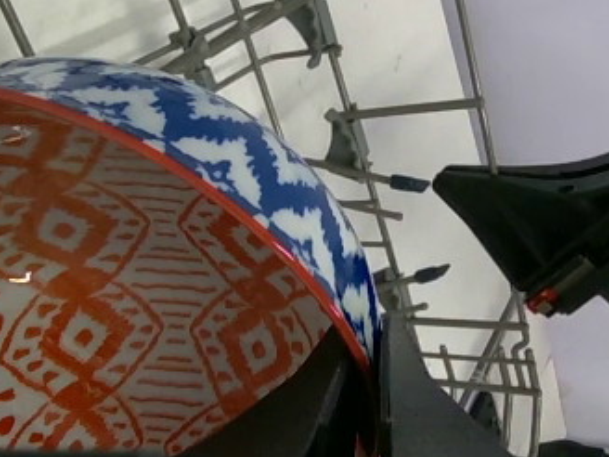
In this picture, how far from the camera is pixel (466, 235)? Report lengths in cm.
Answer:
73.9 cm or so.
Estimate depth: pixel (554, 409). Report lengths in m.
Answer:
The depth is 0.959 m.
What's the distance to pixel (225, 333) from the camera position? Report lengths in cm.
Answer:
I'd estimate 17.5 cm.
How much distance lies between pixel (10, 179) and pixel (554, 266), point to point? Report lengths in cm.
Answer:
Around 28.3 cm, point to point.
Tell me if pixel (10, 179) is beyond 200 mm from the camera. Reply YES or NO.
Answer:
NO
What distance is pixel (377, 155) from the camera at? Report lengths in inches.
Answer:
Somewhere near 23.4 in.
